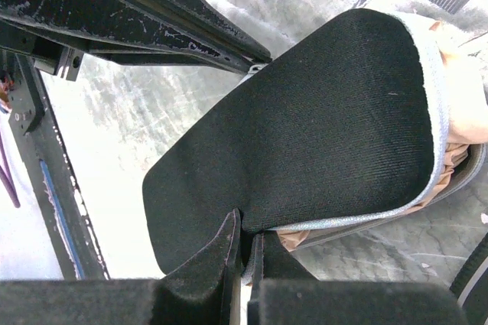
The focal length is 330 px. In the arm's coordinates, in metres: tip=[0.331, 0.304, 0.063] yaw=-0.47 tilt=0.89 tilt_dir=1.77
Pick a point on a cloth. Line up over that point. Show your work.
Cloth: at (476, 128)
Spot straight below the gripper: (314, 198)
Gap right in the image ≈ 0.080 m
Gap up in the image ≈ 0.045 m
Image right, in the arm's axes = (cos(yaw), sin(yaw)) = (cos(-0.47), sin(-0.47)) = (0.892, -0.453)
Image up, in the arm's axes = (-sin(yaw), cos(yaw)) = (0.453, 0.892)
Move = gap right × image right + gap up × image up = 0.080 × (0.892, -0.453) + 0.045 × (0.453, 0.892) = (0.092, 0.004) m
Target = tip + move = (0.331, 0.304) + (0.092, 0.004) = (0.423, 0.308) m
Length of the move = √(0.092² + 0.004²) = 0.092 m
Lined up to begin with (within 0.02 m)? 0.092 ≥ 0.02, so no
